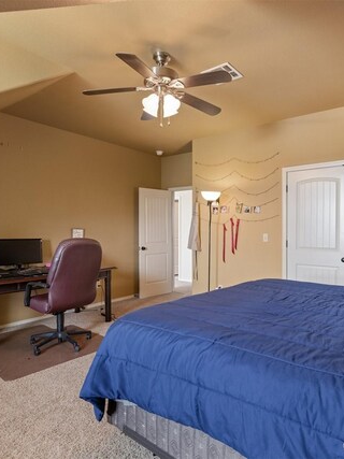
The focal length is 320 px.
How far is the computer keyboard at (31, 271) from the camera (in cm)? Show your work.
Opposite edges: (18, 273), (48, 269)
Real size ≈ 34.3 cm
Size in pixels = √((48 - 18)² + (273 - 269)²) = 30 px
Distance from the camera = focal length · real size / size in pixels = 320 · 34.3 / 30 = 365.9 cm
